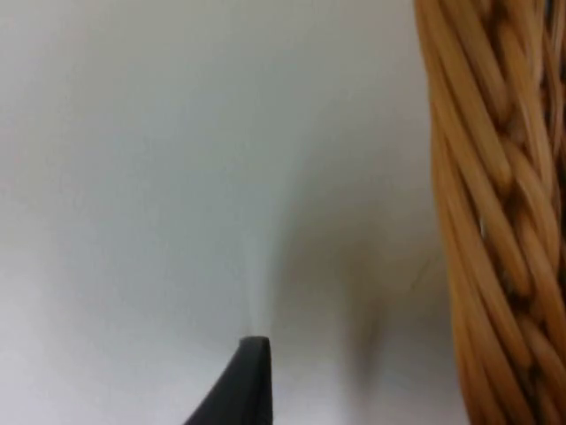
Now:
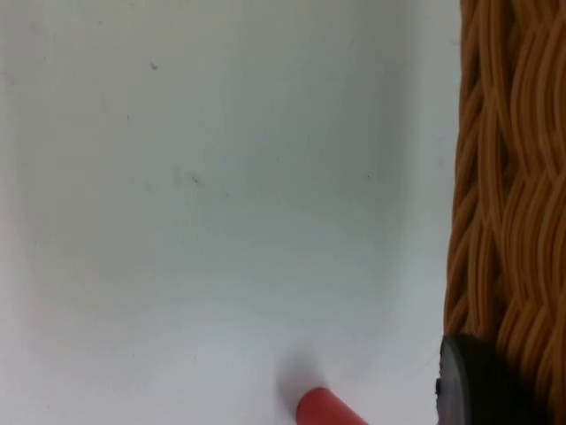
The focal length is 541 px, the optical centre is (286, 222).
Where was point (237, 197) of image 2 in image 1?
out of view
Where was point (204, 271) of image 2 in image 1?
out of view
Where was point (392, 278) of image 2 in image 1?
out of view
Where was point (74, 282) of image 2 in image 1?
out of view
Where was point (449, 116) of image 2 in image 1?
out of view
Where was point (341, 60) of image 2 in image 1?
out of view
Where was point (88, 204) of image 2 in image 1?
out of view
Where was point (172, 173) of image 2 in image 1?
out of view
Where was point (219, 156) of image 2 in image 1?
out of view
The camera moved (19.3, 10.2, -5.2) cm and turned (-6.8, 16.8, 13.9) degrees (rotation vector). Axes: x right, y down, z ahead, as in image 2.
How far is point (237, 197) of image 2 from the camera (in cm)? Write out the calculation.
Same point in image 1: out of view, so can't triangulate
Estimated depth ≈ 29.7 cm
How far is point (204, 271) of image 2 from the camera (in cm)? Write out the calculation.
Same point in image 1: out of view, so can't triangulate
Estimated depth ≈ 29.4 cm
